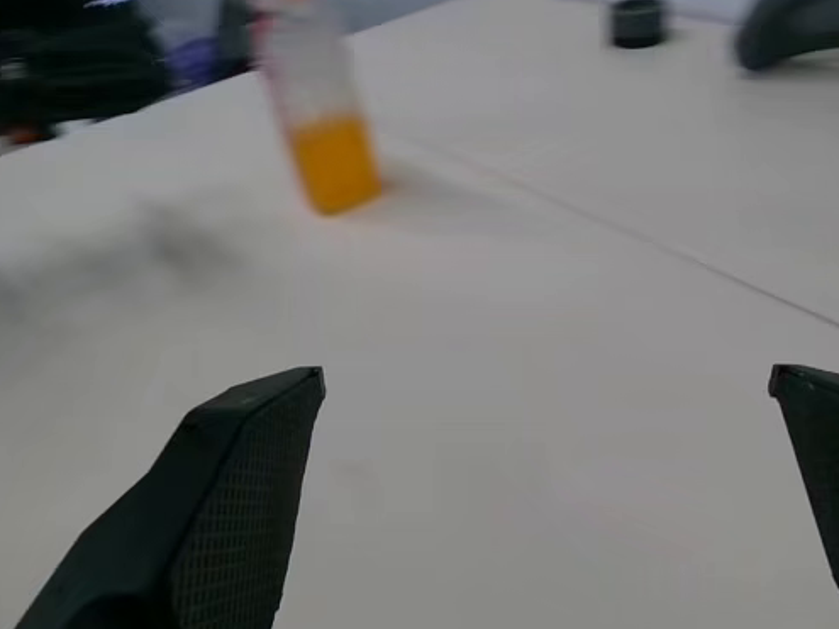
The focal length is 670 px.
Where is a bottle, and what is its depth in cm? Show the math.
Position in the image: (304, 60)
Opposite edges: (273, 99), (351, 76)
Span in the image = √((351 − 273)² + (99 − 76)²) = 81 px
Real span ≈ 5.3 cm
Depth = focal length × real span / span in the image = 670 × 5.3 / 81 = 43.8 cm
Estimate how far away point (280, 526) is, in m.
0.081
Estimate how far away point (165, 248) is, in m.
0.482
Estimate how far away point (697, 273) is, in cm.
37.7
